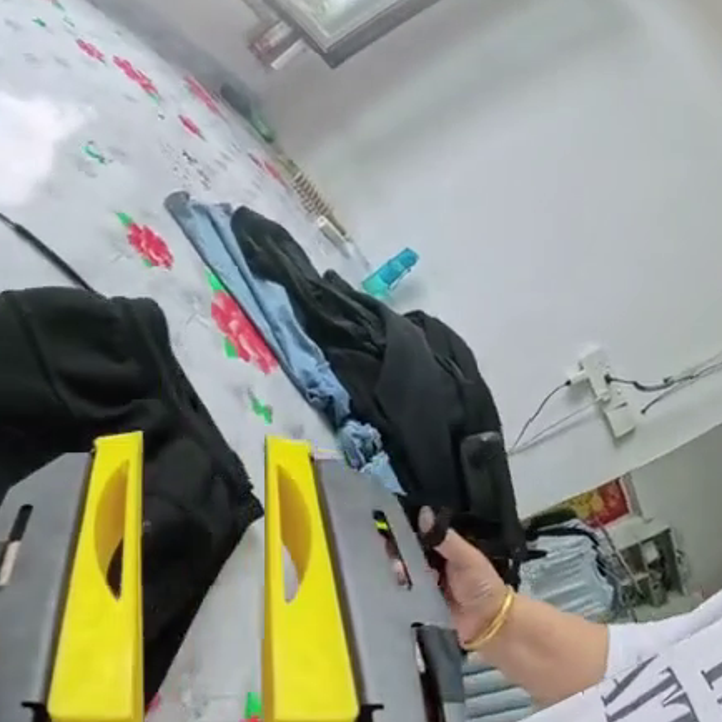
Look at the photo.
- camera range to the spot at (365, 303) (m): 1.0
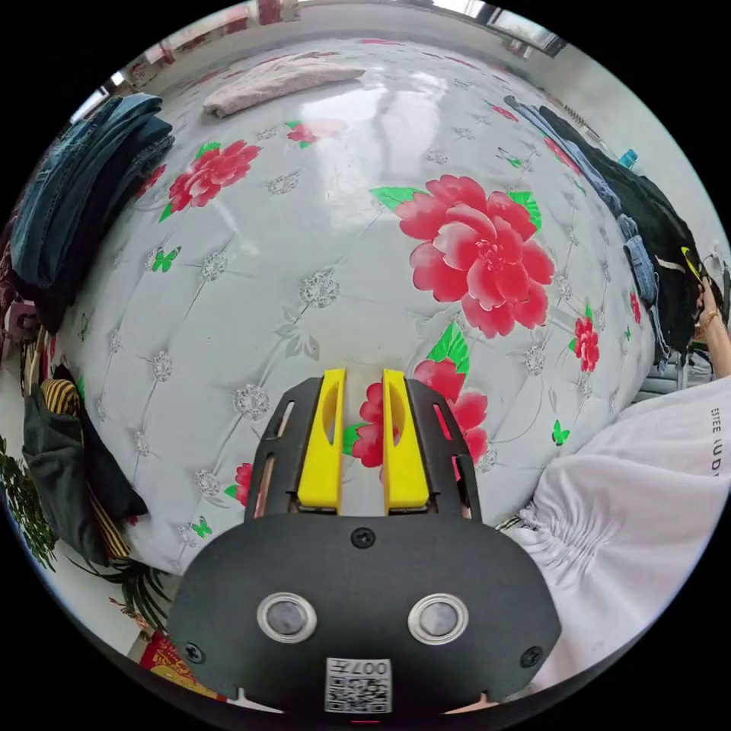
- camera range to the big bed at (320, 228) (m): 0.2
